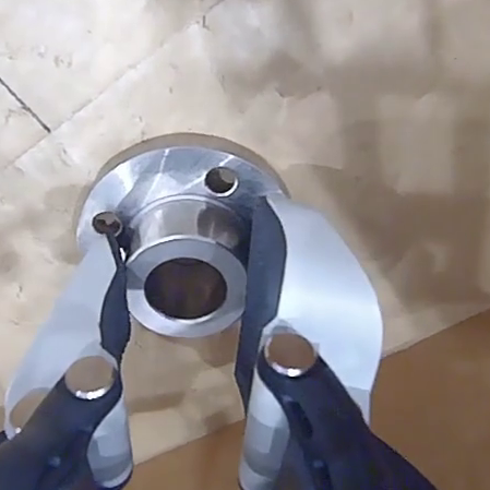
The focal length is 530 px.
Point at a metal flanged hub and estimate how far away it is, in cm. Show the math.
Location: (179, 201)
Edges: (138, 322), (206, 137)
Apparent span = √((206 - 138)² + (322 - 137)²) = 197 px
Physical span ≈ 4.6 cm
Depth = focal length × physical span / apparent span = 530 × 4.6 / 197 = 12.4 cm
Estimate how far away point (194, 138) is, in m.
0.122
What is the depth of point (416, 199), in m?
0.132
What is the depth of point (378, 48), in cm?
11.1
